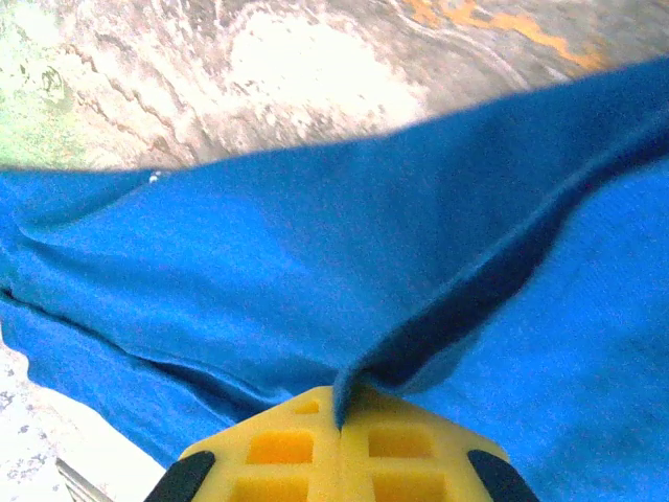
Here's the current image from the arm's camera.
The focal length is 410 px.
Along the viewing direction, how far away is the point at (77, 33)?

17.7cm

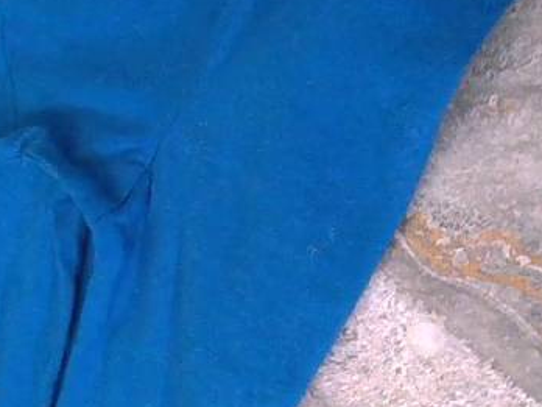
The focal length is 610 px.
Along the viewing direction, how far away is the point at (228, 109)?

21.8cm

